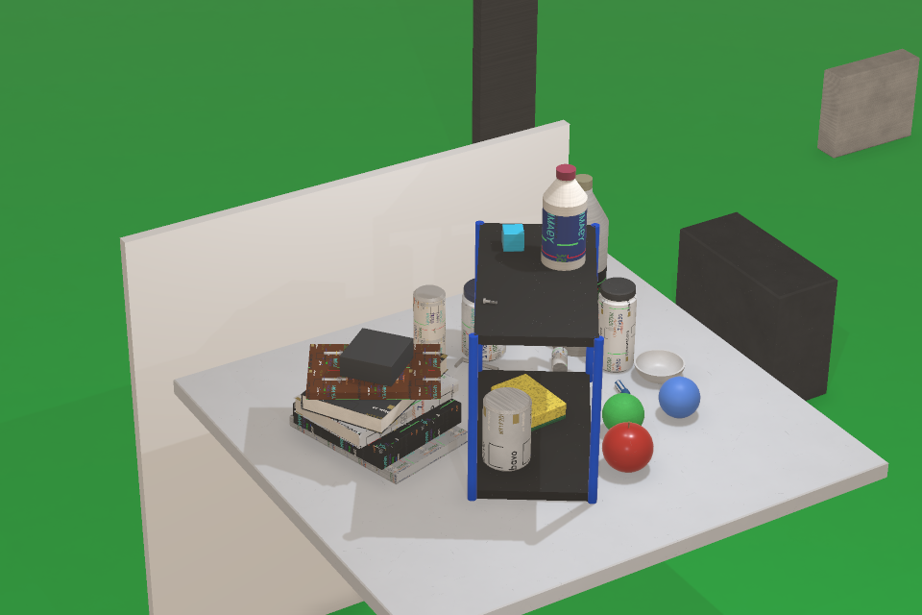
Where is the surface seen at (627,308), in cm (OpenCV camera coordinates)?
(26.9, 0.2, 375.5)

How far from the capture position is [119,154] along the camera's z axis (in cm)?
606.9

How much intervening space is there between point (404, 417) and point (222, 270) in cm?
52.5

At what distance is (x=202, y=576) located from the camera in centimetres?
420.4

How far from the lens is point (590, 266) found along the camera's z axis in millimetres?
3539

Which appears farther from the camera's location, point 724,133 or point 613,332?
point 724,133

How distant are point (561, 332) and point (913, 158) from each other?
2929 mm

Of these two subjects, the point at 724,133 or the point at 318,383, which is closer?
the point at 318,383

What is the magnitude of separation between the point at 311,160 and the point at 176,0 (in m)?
1.148

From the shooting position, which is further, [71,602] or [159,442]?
[71,602]

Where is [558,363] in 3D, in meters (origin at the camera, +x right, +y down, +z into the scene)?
(0.159, 0.092, 3.798)

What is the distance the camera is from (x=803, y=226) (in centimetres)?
575.1

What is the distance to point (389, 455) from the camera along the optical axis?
11.611ft

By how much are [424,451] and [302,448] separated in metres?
0.195

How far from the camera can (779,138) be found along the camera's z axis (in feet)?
20.238

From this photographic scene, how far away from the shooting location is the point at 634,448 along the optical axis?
11.571ft

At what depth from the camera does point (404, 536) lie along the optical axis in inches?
134.85
